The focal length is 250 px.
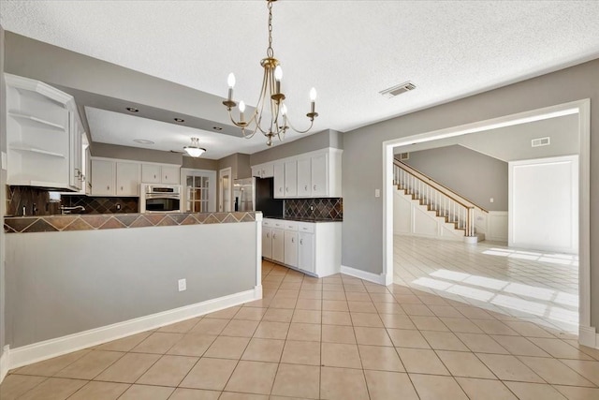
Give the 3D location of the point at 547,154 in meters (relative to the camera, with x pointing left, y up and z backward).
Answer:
(-5.77, 1.07, -5.81)

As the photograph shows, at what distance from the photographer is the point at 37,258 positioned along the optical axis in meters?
1.92

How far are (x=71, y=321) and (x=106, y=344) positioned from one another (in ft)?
1.08

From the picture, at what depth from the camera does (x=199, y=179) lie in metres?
6.82

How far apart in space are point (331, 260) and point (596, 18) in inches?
145

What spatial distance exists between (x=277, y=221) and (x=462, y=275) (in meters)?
3.26

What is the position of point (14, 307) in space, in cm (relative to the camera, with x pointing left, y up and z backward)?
(210, -79, -184)

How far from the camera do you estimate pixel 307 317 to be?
2.64m

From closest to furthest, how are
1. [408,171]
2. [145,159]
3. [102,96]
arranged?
1. [102,96]
2. [145,159]
3. [408,171]

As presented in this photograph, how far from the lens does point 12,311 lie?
183 cm

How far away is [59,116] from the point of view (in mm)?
2254

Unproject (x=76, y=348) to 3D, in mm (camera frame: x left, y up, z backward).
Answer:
(1822, -1207, -2041)

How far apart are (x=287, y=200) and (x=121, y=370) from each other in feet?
13.7

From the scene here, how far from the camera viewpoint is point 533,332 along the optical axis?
233 centimetres

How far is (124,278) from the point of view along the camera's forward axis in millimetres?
2275

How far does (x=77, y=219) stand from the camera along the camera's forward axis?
6.80 feet

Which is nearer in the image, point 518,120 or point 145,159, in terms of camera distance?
point 518,120

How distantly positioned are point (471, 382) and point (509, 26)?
2445mm

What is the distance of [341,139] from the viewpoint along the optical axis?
14.1 feet

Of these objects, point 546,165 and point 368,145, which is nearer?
point 368,145

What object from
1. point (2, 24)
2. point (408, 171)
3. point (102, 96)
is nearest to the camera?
point (2, 24)

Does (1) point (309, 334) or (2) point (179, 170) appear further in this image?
(2) point (179, 170)

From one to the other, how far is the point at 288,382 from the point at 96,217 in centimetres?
205
